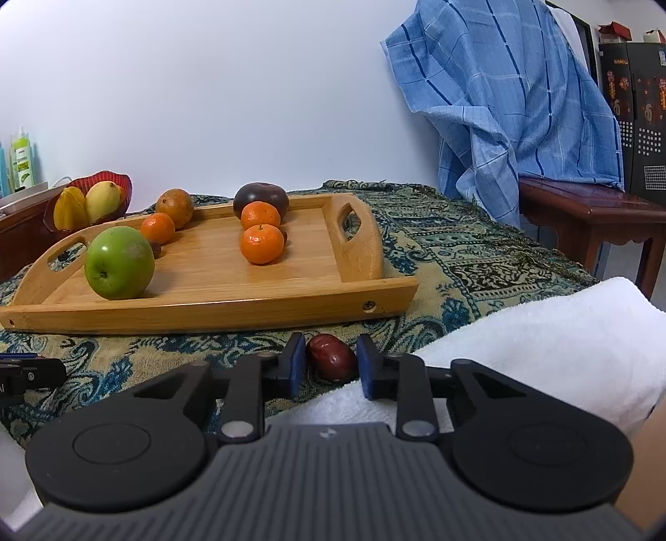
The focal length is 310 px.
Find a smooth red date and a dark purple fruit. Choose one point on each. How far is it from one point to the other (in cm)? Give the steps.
Smooth red date: pixel (333, 357), depth ~ 13.1 cm
Dark purple fruit: pixel (263, 196), depth ~ 33.9 cm
Gap in the image plane ~ 14.1 cm
Depth gap = 33.9 - 13.1 = 20.8 cm
Straight-line distance = sqrt(gap in the image plane**2 + depth gap**2) = sqrt(14.1**2 + 20.8**2) = 25.1 cm
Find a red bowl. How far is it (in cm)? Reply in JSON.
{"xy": [90, 204], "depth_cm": 45.3}
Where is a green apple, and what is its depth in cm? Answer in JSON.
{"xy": [120, 263], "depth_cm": 18.6}
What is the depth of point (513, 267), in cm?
25.9
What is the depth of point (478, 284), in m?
0.23
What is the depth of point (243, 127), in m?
0.69
